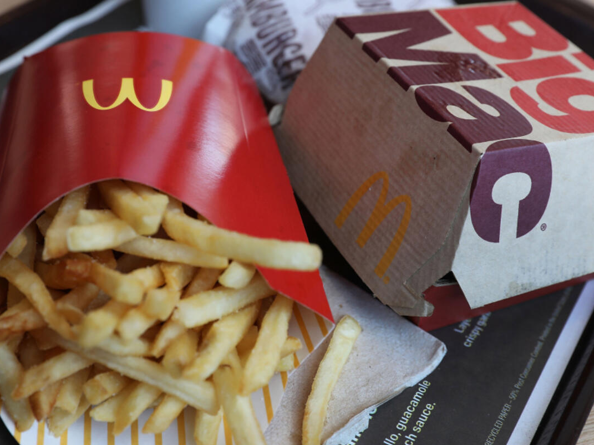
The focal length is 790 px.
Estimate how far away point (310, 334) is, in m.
0.33
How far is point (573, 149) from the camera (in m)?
0.32
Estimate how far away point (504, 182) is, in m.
0.32
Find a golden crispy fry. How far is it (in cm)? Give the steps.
Location: (152, 376)
Edges: (54, 335), (217, 402)
Span in pixels = sqrt((217 - 54)^2 + (402 - 335)^2) = 176 px
True span ≈ 6.3 cm
Distance from the camera = focal length * true span / span in pixels = 790 * 6.3 / 176 = 28.3 cm
